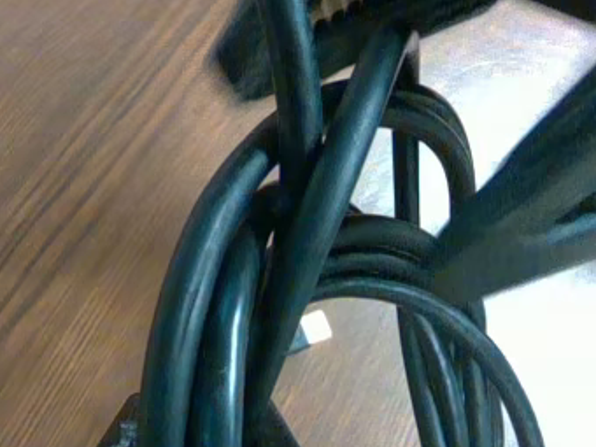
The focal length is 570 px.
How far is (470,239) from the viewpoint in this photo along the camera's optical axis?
0.077m

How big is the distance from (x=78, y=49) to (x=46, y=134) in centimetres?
5.0

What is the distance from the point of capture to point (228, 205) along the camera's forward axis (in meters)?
0.075

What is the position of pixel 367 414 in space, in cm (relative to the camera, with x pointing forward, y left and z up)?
(26.3, -3.0, -8.6)

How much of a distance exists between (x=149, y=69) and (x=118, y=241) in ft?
0.306

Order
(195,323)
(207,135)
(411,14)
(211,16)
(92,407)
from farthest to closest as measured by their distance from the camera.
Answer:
(211,16)
(207,135)
(92,407)
(411,14)
(195,323)

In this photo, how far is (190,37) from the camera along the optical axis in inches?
11.71

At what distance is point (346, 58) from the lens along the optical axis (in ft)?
0.450

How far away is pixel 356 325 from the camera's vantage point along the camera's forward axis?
0.275 metres

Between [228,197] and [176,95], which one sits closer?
[228,197]

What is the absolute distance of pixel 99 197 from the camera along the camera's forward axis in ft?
0.840

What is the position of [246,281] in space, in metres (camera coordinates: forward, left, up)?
(0.076, 0.007, -0.008)

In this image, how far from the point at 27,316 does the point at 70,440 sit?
5.5cm

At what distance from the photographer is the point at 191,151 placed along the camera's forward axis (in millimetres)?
278

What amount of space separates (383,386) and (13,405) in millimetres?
163

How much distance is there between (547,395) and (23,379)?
9.63 inches

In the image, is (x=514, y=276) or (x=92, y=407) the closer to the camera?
(x=514, y=276)

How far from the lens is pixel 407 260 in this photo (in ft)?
0.395

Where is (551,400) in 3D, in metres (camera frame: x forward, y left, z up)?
(0.295, -0.121, -0.086)

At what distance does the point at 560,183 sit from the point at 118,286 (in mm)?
209

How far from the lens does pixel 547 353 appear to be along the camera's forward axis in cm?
30.2

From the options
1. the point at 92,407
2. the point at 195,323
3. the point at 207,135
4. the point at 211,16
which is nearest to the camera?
the point at 195,323

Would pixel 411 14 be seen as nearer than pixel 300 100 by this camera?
No
